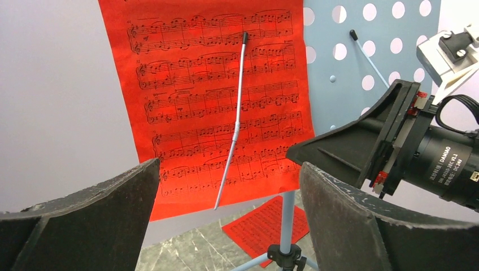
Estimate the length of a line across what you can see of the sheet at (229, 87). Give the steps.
Physical span ≈ 20.5 cm
Edge pixels: (127, 110), (306, 71)
Span in pixels = √((306 − 127)² + (110 − 71)²) = 183 px
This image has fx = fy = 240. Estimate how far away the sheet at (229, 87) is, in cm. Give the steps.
Distance = focal length × physical span ÷ span in pixels = 240 × 20.5 ÷ 183 = 26.9 cm
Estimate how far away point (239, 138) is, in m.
0.28
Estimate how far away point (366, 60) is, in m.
0.31
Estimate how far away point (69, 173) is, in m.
0.61
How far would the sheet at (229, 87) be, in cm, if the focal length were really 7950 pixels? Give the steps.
Distance = focal length × physical span ÷ span in pixels = 7950 × 20.5 ÷ 183 = 890.6 cm
